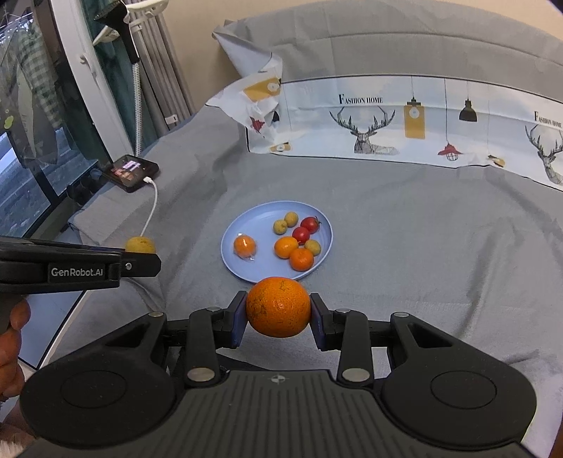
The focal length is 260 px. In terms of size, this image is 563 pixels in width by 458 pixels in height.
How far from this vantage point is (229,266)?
431mm

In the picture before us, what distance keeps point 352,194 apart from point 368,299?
0.827ft

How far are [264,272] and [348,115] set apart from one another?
534mm

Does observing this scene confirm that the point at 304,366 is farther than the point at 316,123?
No

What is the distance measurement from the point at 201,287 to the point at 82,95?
1082 millimetres

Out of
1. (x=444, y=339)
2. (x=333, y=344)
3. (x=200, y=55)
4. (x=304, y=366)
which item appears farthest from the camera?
(x=200, y=55)

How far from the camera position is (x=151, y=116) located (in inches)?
35.14

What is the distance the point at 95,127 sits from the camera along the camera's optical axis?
90.4 cm

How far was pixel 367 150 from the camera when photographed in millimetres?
646

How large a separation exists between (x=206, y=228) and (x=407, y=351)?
511 millimetres

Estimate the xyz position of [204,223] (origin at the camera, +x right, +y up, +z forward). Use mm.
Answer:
(-158, 28, 541)

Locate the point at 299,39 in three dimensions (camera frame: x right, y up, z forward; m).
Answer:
(0.058, 0.563, 0.599)

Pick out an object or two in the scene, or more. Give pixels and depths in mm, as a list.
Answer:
- orange [278,307]: 119 mm

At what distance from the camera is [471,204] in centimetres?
43.9

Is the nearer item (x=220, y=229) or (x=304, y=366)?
(x=304, y=366)

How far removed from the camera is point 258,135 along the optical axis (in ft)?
2.288

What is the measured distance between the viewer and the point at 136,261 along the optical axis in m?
0.173

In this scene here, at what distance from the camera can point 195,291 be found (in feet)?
1.409
